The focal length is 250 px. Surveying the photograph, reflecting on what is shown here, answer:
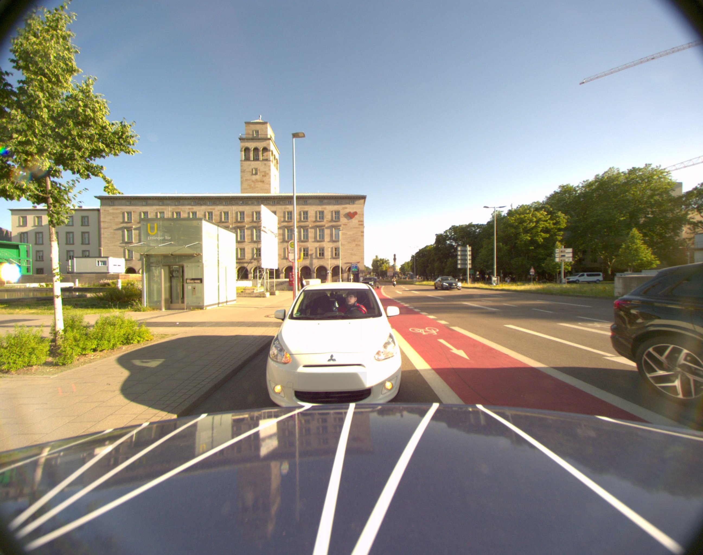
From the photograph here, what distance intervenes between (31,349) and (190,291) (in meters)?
7.54

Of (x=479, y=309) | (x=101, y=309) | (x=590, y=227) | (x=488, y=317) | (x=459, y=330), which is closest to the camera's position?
(x=459, y=330)

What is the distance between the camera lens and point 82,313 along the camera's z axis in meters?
10.8

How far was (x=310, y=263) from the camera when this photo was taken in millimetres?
55964

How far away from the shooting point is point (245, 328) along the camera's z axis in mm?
7804

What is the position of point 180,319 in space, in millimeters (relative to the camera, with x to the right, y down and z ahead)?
(-6713, 1523, 9634)

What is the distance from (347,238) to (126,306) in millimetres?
45400

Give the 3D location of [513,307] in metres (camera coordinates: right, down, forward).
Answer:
(7.59, 1.30, 11.64)

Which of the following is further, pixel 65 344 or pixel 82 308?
pixel 82 308

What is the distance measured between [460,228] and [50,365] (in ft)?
268

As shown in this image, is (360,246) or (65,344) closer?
(65,344)

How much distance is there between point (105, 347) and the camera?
4.97 m

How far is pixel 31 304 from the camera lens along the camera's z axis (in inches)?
520

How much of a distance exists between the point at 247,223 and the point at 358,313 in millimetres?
57841

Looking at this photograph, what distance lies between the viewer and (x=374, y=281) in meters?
33.2

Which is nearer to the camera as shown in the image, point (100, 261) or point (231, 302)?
point (231, 302)

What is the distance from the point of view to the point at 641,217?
5314 centimetres

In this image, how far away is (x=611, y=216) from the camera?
166 ft

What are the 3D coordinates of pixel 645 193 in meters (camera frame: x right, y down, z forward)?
(62.54, -18.64, 52.83)

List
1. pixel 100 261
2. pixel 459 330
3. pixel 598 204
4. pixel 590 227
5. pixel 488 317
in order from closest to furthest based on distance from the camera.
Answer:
pixel 459 330
pixel 488 317
pixel 100 261
pixel 590 227
pixel 598 204

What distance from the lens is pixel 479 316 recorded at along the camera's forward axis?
9.84m

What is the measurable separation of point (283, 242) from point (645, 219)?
77.9 metres

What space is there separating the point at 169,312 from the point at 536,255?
63093 millimetres
